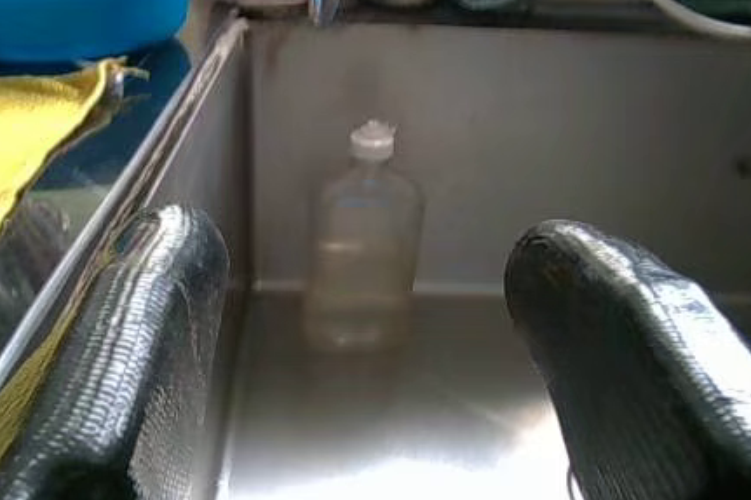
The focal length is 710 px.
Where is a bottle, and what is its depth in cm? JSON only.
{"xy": [366, 220], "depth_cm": 48.7}
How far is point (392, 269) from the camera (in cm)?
50.7
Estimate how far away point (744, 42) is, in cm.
49.7
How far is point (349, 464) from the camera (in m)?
0.43
